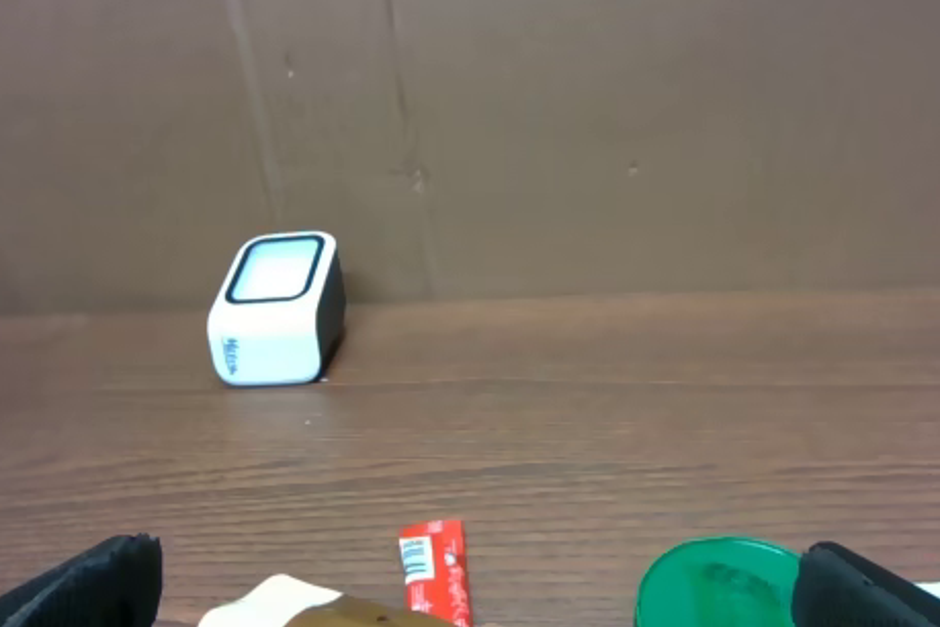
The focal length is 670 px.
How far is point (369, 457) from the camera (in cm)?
42.7
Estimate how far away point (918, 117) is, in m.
0.517
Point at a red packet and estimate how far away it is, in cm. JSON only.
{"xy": [433, 546], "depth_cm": 34.2}
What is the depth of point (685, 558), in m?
0.218
